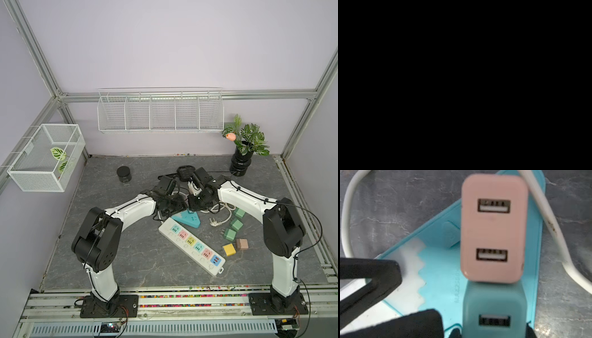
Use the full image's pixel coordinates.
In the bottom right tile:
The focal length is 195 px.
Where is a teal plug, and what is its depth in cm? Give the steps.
Pixel: (492, 299)
Edge pixels: (461, 334), (525, 334)
Apparent size = 525 − 461 = 64 px
True size ≈ 2.5 cm
Depth = focal length × true size ÷ apparent size = 195 × 2.5 ÷ 64 = 7.6 cm
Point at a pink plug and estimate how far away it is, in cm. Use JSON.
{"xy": [494, 229], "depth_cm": 7.6}
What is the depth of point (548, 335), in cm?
16.0
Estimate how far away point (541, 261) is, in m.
0.152
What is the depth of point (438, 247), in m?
0.120
